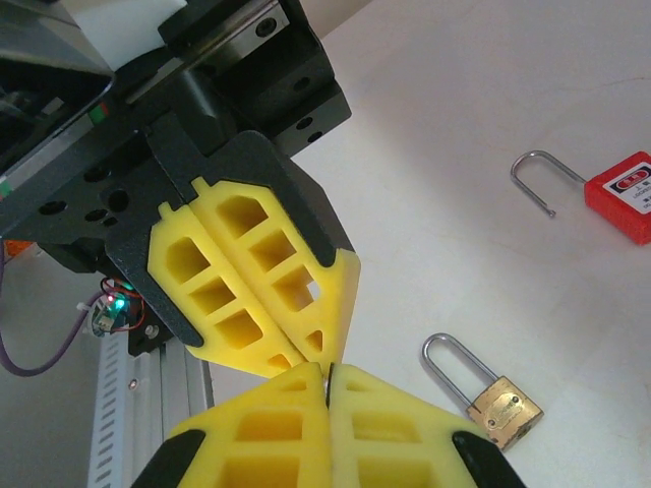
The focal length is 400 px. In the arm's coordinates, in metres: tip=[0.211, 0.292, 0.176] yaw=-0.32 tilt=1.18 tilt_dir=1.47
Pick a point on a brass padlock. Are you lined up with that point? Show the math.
Brass padlock: at (498, 408)
Going straight down, the gripper lands at: (470, 479)
Gap right in the picture ≈ 0.024 m
Gap up in the picture ≈ 0.030 m
Picture right, in the arm's axes = (cos(yaw), sin(yaw)) = (cos(-0.32), sin(-0.32)) = (0.949, -0.315)
Picture up, in the arm's axes = (-sin(yaw), cos(yaw)) = (0.315, 0.949)
Move = gap right × picture right + gap up × picture up = 0.024 × (0.949, -0.315) + 0.030 × (0.315, 0.949) = (0.032, 0.021) m
Target = tip + move = (0.211, 0.292) + (0.032, 0.021) = (0.243, 0.313) m
Distance to move = √(0.032² + 0.021²) = 0.038 m
Lined up (within 0.02 m)? 0.038 ≥ 0.02, so no
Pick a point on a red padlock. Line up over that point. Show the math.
Red padlock: at (620, 194)
Going straight down, the gripper lands at: (470, 479)
Gap right in the picture ≈ 0.120 m
Gap up in the picture ≈ 0.136 m
Picture right, in the arm's axes = (cos(yaw), sin(yaw)) = (cos(-0.32), sin(-0.32)) = (0.949, -0.315)
Picture up, in the arm's axes = (-sin(yaw), cos(yaw)) = (0.315, 0.949)
Move = gap right × picture right + gap up × picture up = 0.120 × (0.949, -0.315) + 0.136 × (0.315, 0.949) = (0.157, 0.091) m
Target = tip + move = (0.211, 0.292) + (0.157, 0.091) = (0.368, 0.383) m
Distance to move = √(0.157² + 0.091²) = 0.181 m
Lined up before the move (within 0.02 m)? 0.181 ≥ 0.02, so no
